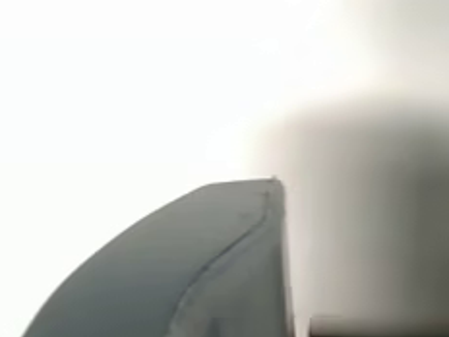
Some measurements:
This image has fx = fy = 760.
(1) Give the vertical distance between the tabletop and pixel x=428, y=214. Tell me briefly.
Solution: It's 0.0 centimeters up.
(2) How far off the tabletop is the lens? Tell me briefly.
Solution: The camera is at 21.6 centimeters.
